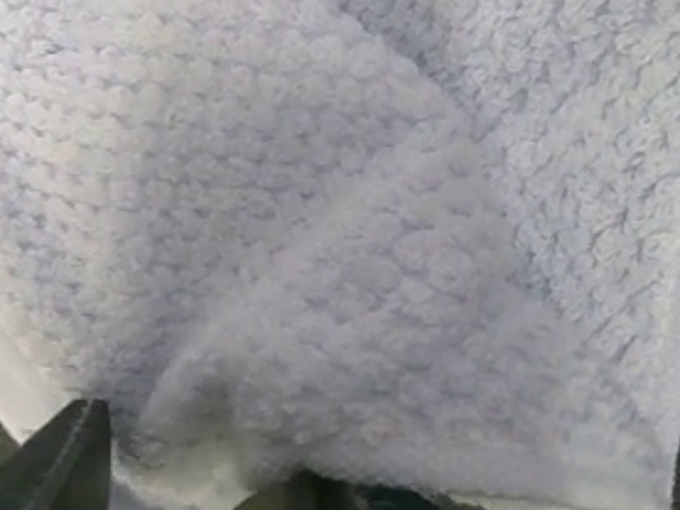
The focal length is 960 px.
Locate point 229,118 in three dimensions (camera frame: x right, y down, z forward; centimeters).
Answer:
(-1.5, -1.8, 12.9)

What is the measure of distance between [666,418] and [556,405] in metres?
0.018

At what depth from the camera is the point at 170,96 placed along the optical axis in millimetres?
129

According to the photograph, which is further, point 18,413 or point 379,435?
point 18,413

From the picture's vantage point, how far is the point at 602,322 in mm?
133

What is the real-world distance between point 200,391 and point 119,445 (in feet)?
0.068

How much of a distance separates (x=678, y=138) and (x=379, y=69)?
3.9 cm

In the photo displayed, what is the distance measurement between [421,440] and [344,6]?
0.058 meters

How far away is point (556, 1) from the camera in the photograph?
12.7cm

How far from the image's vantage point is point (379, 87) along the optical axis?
0.128 meters

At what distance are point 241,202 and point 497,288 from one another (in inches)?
1.41

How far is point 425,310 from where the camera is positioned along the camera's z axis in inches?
4.96

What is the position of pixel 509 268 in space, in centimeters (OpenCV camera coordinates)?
(2.2, 0.2, 13.0)

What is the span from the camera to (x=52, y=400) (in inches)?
5.68

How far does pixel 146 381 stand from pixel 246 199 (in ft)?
0.104

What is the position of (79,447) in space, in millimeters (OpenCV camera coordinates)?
(-33, 24, 118)

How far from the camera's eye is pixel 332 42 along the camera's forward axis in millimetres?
128

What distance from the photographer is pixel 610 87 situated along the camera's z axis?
0.415 ft

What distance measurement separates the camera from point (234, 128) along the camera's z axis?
0.423 ft
